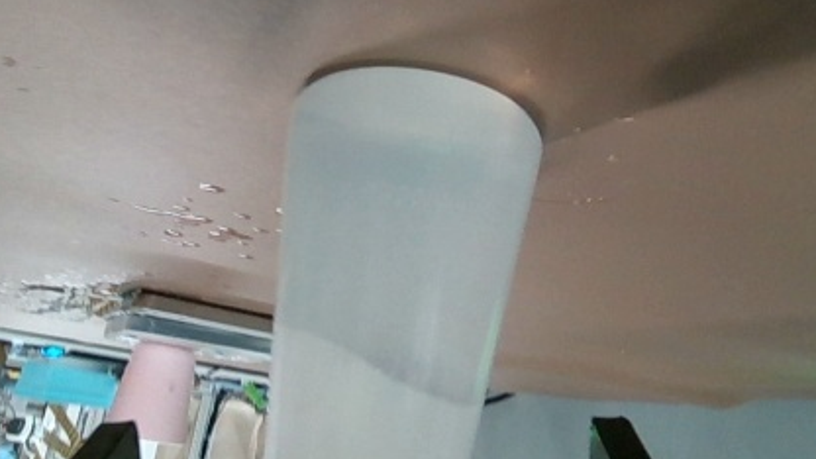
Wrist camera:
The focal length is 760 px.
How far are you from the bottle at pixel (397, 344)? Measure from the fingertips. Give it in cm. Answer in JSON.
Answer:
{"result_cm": 2.1}
